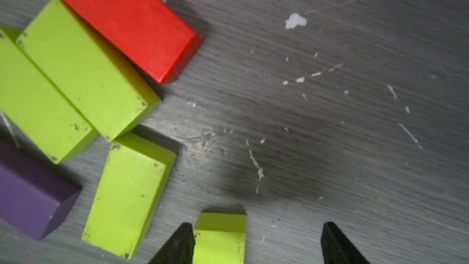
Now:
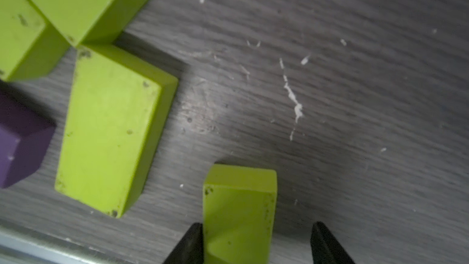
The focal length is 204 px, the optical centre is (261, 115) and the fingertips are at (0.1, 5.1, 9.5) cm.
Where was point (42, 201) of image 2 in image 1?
[62, 248]
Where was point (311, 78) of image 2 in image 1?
[268, 152]
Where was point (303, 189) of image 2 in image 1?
[268, 228]
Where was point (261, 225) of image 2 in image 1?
[235, 258]
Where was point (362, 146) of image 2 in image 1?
[306, 196]
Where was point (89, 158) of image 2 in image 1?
[111, 215]
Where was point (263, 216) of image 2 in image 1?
[236, 251]
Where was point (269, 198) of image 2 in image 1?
[240, 237]
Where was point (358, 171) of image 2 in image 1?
[305, 213]
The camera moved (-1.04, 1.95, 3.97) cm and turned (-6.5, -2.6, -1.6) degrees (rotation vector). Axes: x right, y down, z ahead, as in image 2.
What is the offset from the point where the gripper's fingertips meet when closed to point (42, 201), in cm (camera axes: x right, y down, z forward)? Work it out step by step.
Match in image 1: (62, 248)
Lens distortion: small
Without the rotation = (62, 248) rotated by (6.5, 2.6, 1.6) degrees = (87, 208)
Disparity in x = 87 - 42 = 45 px
Pixels from centre = 87 - 261 = -174 px
Depth = (focal length * move right - pixels from centre * move ahead) / disparity = (204 * (-1.04) - (-174) * 3.97) / 45 = (-212.16 - (-690.78)) / 45 = 478.62 / 45 = 10.6 cm
Right of the camera: about -11.4 cm
Down from the camera: about 4.2 cm
From the fingertips = (right, down, depth) - fingertips = (-11.4, 4.2, 10.6) - (0.1, 5.1, 9.5) = (-11.5, -0.9, 1.1) cm
Between the fingers? no
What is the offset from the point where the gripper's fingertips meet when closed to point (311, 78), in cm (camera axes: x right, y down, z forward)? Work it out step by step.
Match in image 1: (268, 152)
Lens distortion: small, but non-square pixels can throw off triangulation
Estimated depth: about 7.8 cm
Right of the camera = (x - centre x) * depth / focal length = (311 - 261) * 7.8 / 204 = 1.9 cm
Down from the camera = (y - centre y) * depth / focal length = (78 - 115) * 7.8 / 204 = -1.4 cm
From the fingertips = (right, down, depth) - fingertips = (1.9, -1.4, 7.8) - (0.1, 5.1, 9.5) = (1.8, -6.5, -1.7) cm
Between the fingers? no
